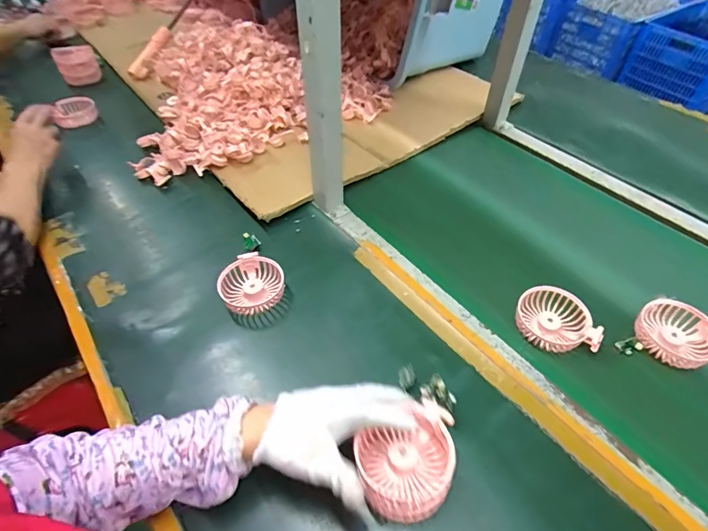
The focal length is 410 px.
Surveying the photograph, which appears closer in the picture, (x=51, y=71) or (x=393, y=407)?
(x=393, y=407)

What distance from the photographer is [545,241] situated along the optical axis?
28.14 inches

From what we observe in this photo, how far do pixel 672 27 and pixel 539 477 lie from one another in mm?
2475

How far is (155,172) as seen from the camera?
73.3 cm

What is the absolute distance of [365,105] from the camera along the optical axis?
0.899m

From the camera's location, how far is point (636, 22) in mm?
2054

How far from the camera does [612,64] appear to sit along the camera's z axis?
2.212 metres

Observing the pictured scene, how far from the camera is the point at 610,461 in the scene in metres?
0.431

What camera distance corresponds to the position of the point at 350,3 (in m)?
1.095

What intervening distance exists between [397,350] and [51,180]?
64.4 cm

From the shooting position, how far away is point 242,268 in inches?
23.63

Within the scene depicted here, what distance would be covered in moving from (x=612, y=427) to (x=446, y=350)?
0.207 meters

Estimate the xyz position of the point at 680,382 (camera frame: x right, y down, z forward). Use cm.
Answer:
(38.8, 14.0, 48.6)

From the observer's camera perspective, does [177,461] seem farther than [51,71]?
No

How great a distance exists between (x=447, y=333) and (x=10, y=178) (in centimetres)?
73.3

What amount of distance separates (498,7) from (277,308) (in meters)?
0.943

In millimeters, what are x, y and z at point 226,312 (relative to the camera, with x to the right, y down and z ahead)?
(-179, 66, 572)

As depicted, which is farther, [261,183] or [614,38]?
[614,38]

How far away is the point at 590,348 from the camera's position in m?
0.507

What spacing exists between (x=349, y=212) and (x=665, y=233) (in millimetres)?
499

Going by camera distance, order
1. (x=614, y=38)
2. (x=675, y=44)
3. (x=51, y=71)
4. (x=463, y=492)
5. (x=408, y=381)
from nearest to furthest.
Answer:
(x=463, y=492)
(x=408, y=381)
(x=51, y=71)
(x=675, y=44)
(x=614, y=38)

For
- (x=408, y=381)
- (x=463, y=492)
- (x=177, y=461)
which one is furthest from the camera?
(x=408, y=381)

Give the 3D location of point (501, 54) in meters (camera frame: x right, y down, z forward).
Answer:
(0.279, -0.398, 0.771)
